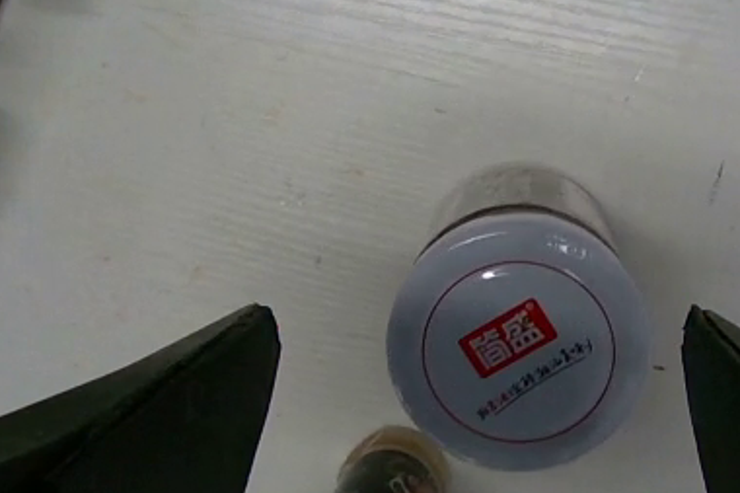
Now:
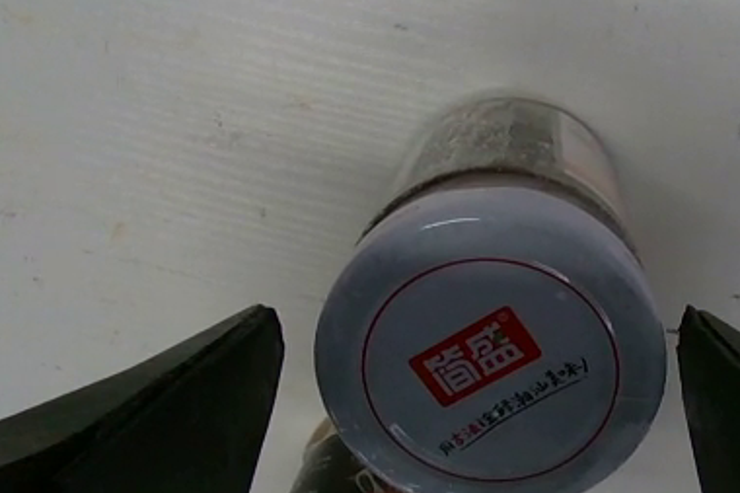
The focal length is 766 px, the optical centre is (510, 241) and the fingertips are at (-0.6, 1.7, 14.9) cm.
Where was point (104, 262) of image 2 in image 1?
[180, 300]
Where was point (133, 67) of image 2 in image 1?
[223, 139]
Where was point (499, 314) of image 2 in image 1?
[526, 304]
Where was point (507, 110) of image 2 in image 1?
[525, 173]
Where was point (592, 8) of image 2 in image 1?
[592, 99]
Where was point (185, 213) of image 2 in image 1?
[253, 259]
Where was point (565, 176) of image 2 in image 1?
[574, 214]
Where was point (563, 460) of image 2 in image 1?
[572, 424]
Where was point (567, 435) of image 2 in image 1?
[575, 403]
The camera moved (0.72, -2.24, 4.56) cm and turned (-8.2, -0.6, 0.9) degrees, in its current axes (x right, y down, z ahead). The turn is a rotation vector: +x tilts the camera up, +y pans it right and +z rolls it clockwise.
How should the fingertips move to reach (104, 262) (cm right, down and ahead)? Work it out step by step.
Same point in image 1: (180, 300)
Lens distortion: small
With the camera's turn undone = (180, 300) rotated by (8.2, 0.6, -0.9) degrees = (190, 195)
Shift in x = 190 - 104 = 86 px
Pixels from centre = 190 - 510 = -320 px
Depth = (focal length · move right - pixels from centre · move ahead) / shift = (766 · 0.72 - (-320) · 4.56) / 86 = (551.52 - (-1459.2)) / 86 = 2010.72 / 86 = 23.4 cm
Right of the camera ≈ -12.6 cm
Down from the camera ≈ 0.6 cm
Offset = (right, down, depth) - fingertips = (-12.6, 0.6, 23.4) - (-0.6, 1.7, 14.9) = (-12.0, -1.1, 8.5) cm
Is that point where the fingertips would close? no
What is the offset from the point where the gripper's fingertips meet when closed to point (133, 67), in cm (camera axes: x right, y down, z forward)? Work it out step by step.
Same point in image 1: (223, 139)
Lens distortion: small
With the camera's turn undone = (223, 139) rotated by (8.2, 0.6, -0.9) degrees = (221, 30)
Shift in x = 221 - 133 = 88 px
Pixels from centre = 221 - 510 = -289 px
Depth = (focal length · move right - pixels from centre · move ahead) / shift = (766 · 0.72 - (-289) · 4.56) / 88 = (551.52 - (-1317.84)) / 88 = 1869.36 / 88 = 21.2 cm
Right of the camera ≈ -10.6 cm
Down from the camera ≈ -4.9 cm
Offset = (right, down, depth) - fingertips = (-10.6, -4.9, 21.2) - (-0.6, 1.7, 14.9) = (-10.0, -6.6, 6.3) cm
Is that point where the fingertips would close? no
